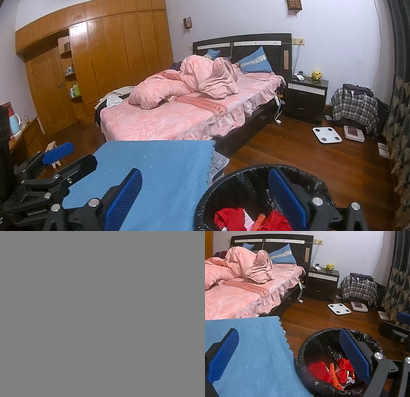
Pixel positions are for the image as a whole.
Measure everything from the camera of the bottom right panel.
[request] What's the straight distance from the blue cloth near (239,357) over to pixel (390,246)? (in m) A rough figure will do.
[reply] 2.6 m or so.
[request] Is the blue cloth near (239,357) or is pixel (269,336) the farther one from the camera?
[reply] Pixel (269,336).
[request] Quick one: depth of pixel (301,274)? (in m) A rough figure will do.
[reply] That's 2.0 m.
[request] Kindly provide the distance between pixel (241,276) and pixel (290,242). (in m) A rough figure will do.
[reply] 1.3 m or so.
[request] Order pixel (227,247) and pixel (241,276) by distance to the camera: which is closest?
[reply] Closer: pixel (241,276)
[request] Tell me the distance from the viewpoint to pixel (290,242). (in m) A rough figure will do.
[reply] Looks like 2.0 m.
[request] what is distance between pixel (269,336) and pixel (351,269)
(in m) A rough figure will do.
[reply] 2.0 m or so.
[request] Pixel (301,274) and pixel (227,247): distance? (in m) A rough figure will do.
[reply] approx 2.2 m
